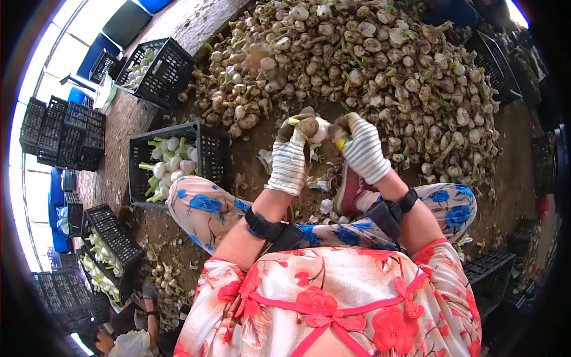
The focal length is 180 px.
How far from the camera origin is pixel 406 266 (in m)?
0.190

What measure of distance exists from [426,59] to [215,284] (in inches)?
30.06

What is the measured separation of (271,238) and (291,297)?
0.446 feet

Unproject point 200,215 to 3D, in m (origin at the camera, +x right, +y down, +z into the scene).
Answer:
(-0.178, 0.090, 0.336)

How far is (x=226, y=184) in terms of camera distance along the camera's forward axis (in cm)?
69.8

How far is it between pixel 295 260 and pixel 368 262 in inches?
3.93

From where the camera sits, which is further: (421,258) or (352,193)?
(352,193)

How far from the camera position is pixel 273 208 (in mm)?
295

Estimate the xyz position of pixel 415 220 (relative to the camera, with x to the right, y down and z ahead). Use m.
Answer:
(0.216, 0.083, 0.249)

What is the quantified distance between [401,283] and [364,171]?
0.184 meters

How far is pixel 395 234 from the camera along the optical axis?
263mm

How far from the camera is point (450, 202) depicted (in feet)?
0.940

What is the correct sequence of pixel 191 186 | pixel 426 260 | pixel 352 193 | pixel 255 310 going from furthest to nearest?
pixel 352 193 → pixel 191 186 → pixel 426 260 → pixel 255 310

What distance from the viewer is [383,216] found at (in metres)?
0.259

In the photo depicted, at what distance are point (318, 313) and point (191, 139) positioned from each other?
0.745 metres

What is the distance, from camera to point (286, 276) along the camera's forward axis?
0.199 m

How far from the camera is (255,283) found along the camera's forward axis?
198 mm

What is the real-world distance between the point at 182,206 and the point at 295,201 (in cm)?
42.3

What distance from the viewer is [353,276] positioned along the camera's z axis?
0.634 feet

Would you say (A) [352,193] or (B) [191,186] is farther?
(A) [352,193]

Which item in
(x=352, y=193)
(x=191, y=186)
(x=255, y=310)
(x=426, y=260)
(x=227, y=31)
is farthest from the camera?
(x=227, y=31)

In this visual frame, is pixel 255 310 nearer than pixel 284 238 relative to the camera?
Yes

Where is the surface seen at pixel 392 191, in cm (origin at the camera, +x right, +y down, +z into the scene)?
(17.1, 3.3, 26.5)
